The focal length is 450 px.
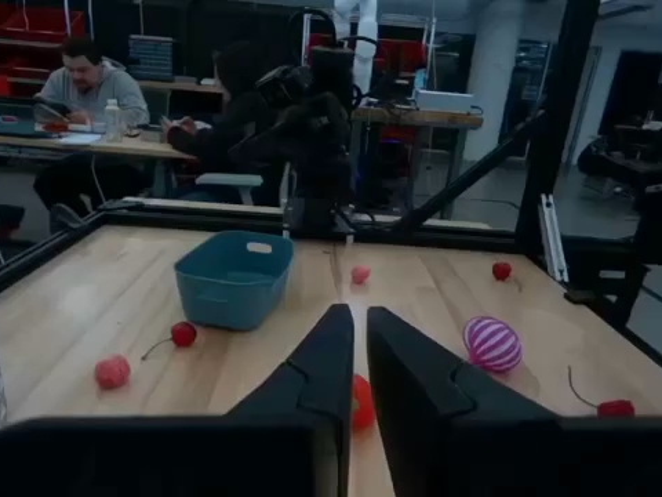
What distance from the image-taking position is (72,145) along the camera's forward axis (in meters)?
1.98

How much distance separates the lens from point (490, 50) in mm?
4721

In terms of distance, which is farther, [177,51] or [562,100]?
[177,51]

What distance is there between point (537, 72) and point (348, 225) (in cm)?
487.6

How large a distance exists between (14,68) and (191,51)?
1.89 meters

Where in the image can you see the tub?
[235,278]

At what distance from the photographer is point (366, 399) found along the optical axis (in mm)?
347

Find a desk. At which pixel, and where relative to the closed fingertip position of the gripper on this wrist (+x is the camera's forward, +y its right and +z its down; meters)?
[68,141], offset (1.894, -1.211, -0.510)

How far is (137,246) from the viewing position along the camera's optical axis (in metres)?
0.66

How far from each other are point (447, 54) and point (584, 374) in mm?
4899

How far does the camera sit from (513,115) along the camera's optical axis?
4.90 meters

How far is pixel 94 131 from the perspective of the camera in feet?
7.44

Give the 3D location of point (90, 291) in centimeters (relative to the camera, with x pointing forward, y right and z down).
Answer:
(51.4, -28.3, 5.1)

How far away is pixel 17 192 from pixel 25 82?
875mm

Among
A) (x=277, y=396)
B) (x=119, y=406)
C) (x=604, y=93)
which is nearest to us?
(x=277, y=396)

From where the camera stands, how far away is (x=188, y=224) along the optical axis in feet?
2.51

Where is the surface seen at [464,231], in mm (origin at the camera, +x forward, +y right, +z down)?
(837, 246, -32)

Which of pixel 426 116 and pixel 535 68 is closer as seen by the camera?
pixel 426 116

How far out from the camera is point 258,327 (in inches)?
18.73
